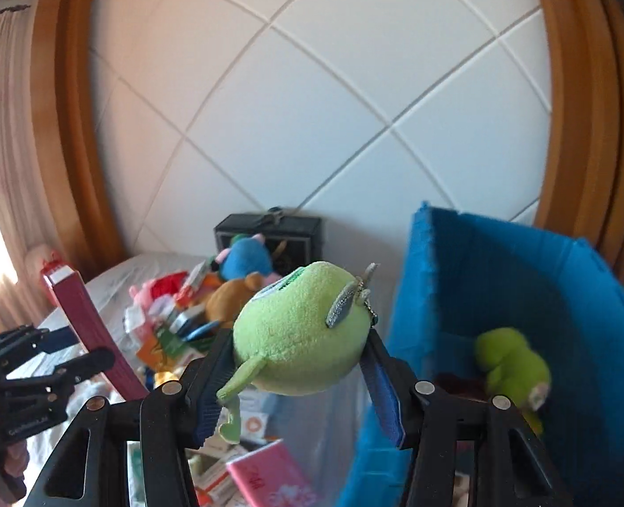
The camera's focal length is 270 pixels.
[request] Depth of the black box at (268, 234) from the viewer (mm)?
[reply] 723
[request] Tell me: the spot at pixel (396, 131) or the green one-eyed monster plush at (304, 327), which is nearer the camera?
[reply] green one-eyed monster plush at (304, 327)
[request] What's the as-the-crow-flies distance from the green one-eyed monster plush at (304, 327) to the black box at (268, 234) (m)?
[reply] 0.640
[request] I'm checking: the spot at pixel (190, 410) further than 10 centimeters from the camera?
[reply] no
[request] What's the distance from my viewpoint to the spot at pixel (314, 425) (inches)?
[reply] 17.1
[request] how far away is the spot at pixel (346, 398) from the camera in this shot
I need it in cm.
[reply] 48.5
